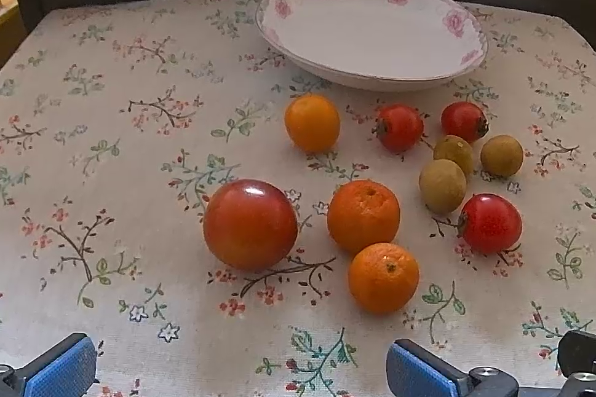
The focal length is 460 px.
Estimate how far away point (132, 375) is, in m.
0.19
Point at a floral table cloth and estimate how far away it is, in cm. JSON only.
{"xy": [55, 217], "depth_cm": 24.8}
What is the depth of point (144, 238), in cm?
23.7
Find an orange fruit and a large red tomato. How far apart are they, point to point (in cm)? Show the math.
Orange fruit: at (363, 211), depth ≈ 20.6 cm
Large red tomato: at (250, 222), depth ≈ 19.7 cm
Offset in the image plane ≈ 5.2 cm
Depth offset = 20.6 − 19.7 = 0.9 cm
Straight-line distance = √(offset in the image plane² + depth offset²) = √(5.2² + 0.9²) = 5.3 cm
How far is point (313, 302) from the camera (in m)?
0.21
